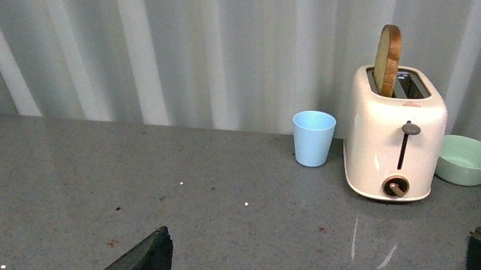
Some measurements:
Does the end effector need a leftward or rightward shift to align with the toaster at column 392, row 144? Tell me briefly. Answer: Right, I think.
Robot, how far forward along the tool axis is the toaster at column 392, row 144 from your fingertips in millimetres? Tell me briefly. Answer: Estimated 375 millimetres.
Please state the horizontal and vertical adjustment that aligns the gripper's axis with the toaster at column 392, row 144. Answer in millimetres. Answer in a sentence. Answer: It's 142 millimetres right and 158 millimetres down in the gripper's frame.
